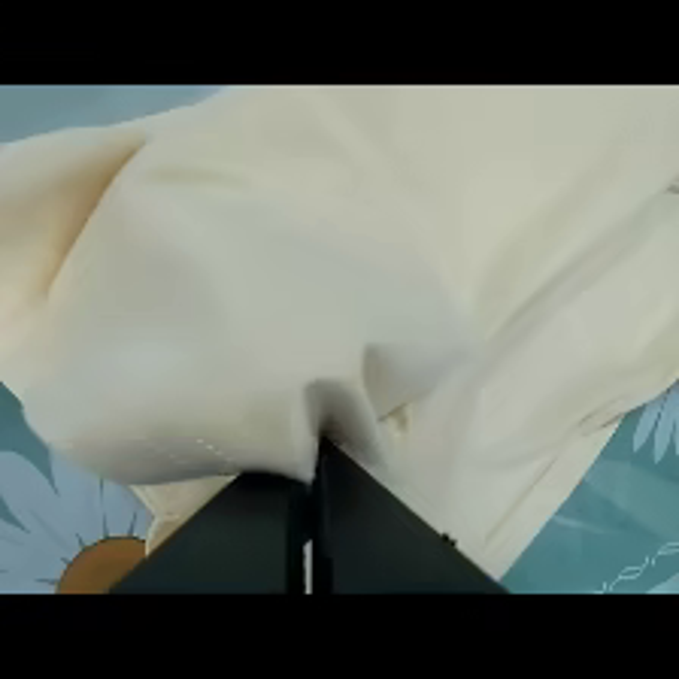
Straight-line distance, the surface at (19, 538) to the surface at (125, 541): 1.3in.
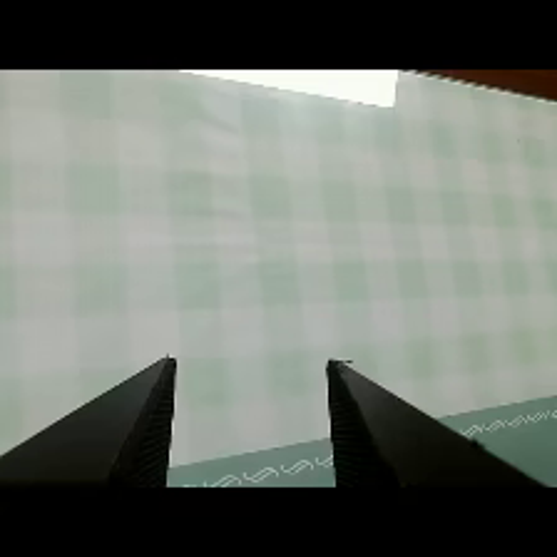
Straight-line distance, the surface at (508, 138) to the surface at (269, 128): 13.0in.
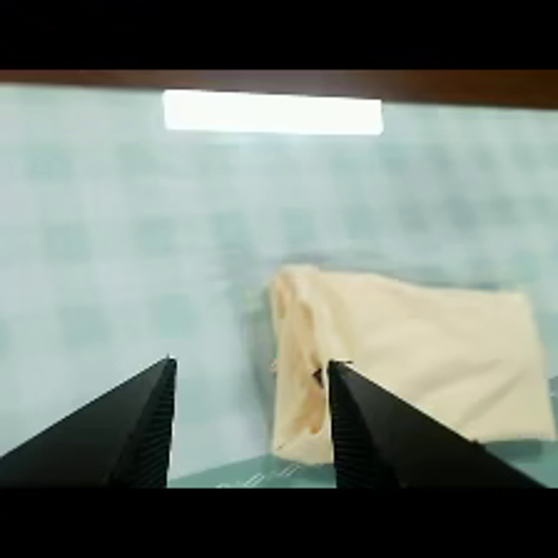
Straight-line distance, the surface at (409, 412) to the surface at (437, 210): 25.0in.
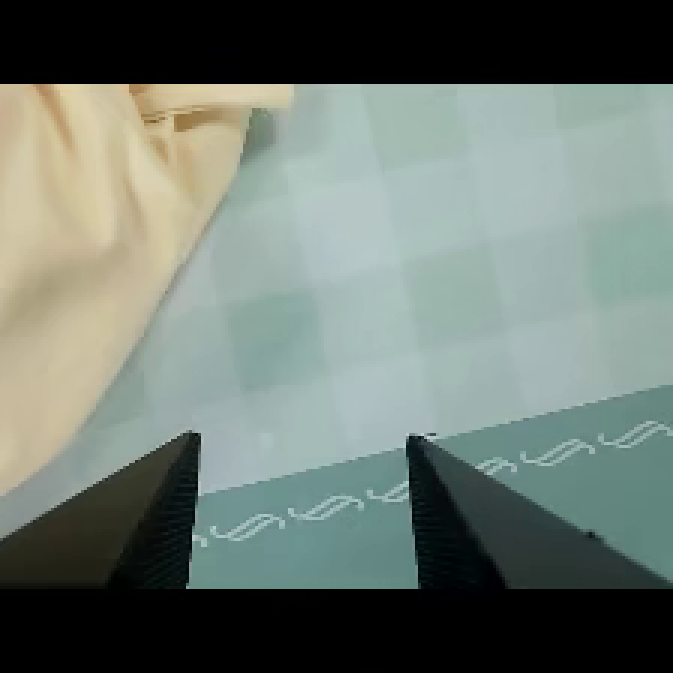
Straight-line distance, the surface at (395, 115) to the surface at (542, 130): 2.5in.
